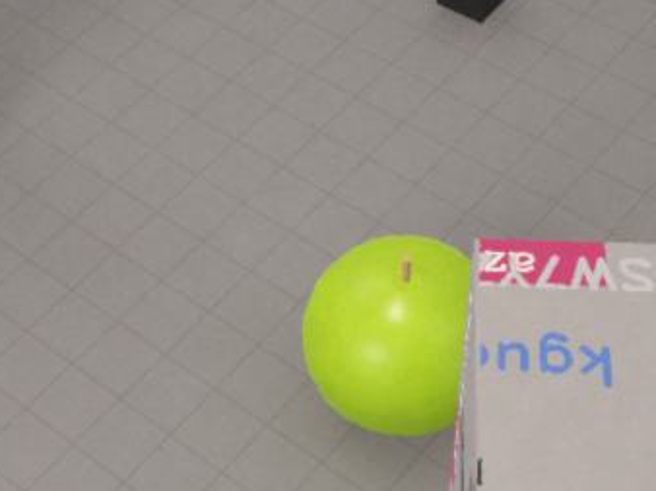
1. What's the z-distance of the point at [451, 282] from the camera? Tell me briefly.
Close to 43.9 cm.
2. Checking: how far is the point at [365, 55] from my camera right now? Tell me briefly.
58.4 cm from the camera.
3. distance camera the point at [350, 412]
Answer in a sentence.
It's about 44.6 cm away.
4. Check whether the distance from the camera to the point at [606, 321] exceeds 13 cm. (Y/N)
Y
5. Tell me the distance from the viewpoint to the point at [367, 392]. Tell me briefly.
Maybe 43.5 cm.
